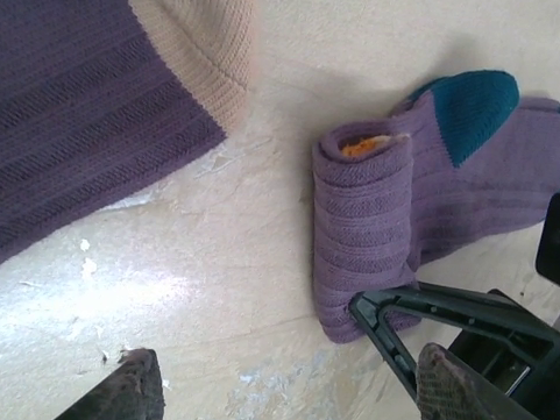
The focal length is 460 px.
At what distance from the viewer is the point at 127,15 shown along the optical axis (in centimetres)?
11.2

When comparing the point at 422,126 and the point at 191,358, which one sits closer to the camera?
the point at 191,358

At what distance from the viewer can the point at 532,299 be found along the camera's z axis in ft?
1.201

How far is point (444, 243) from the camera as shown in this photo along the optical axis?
0.784 feet

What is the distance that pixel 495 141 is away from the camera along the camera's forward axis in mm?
240

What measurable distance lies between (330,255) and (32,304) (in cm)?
10.5

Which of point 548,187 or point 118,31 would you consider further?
point 548,187

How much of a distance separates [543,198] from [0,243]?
284 mm

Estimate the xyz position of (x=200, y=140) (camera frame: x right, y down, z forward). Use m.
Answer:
(-0.023, -0.020, 0.130)

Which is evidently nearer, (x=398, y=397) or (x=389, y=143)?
(x=389, y=143)

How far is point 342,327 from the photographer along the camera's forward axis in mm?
199

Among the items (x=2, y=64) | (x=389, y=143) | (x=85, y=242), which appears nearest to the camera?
(x=2, y=64)

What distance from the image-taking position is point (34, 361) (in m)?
0.136

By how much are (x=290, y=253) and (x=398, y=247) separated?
0.143ft

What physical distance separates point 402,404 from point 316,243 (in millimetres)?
156

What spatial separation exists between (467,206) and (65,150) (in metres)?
0.198

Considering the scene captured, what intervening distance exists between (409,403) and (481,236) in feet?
0.380

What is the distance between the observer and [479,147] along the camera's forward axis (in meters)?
0.212

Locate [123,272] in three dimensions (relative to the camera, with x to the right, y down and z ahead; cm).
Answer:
(-5.0, 2.0, 14.5)

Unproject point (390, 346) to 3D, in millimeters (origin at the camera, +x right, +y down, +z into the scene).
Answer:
(47, 58, 191)

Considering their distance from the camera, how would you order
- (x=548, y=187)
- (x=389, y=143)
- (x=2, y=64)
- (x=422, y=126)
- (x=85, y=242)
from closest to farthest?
(x=2, y=64)
(x=85, y=242)
(x=389, y=143)
(x=422, y=126)
(x=548, y=187)

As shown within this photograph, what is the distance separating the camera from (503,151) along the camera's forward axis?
9.72 inches

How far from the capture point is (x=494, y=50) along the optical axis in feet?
0.776
